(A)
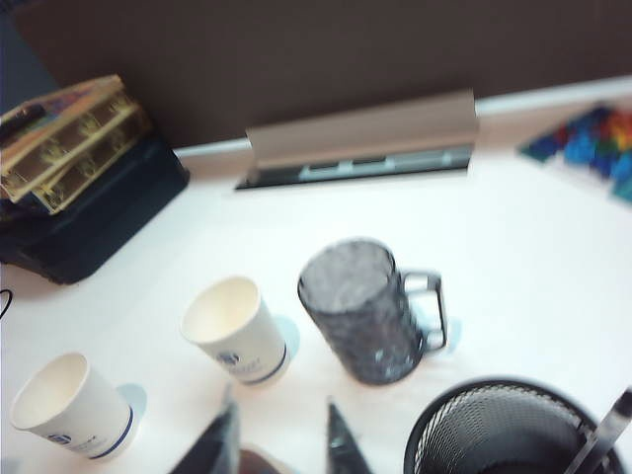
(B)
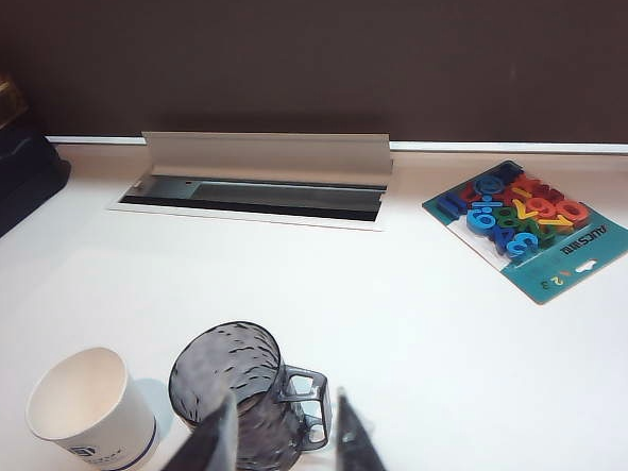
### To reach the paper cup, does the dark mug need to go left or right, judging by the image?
left

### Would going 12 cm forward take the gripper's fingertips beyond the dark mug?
nope

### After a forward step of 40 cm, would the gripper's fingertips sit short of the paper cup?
nope

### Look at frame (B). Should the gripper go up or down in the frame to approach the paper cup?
down

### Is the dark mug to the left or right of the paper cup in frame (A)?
right

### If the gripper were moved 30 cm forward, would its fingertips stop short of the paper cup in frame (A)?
nope

